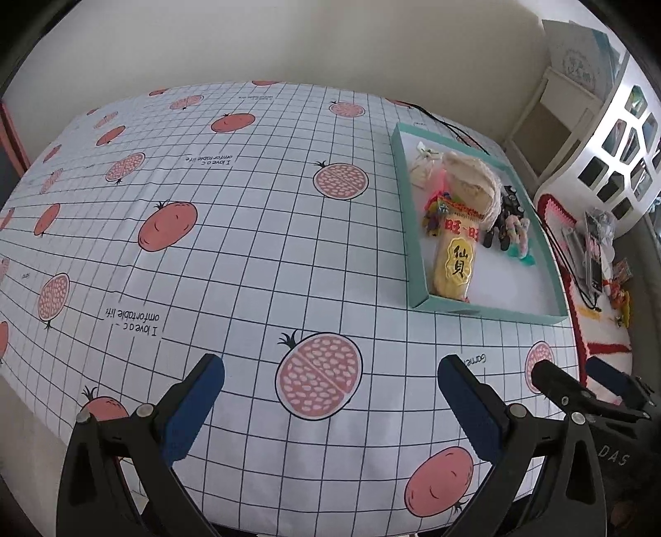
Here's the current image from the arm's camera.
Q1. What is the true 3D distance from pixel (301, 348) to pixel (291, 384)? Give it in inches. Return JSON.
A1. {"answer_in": 1.1}

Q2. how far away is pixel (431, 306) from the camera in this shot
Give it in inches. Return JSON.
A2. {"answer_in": 8.0}

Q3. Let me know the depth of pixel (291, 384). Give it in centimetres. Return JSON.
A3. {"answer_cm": 17.6}

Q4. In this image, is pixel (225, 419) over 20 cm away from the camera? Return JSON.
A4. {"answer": false}

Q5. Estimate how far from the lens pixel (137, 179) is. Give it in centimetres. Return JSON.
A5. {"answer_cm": 24.4}

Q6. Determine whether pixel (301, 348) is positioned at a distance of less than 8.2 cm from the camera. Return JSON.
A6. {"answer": false}

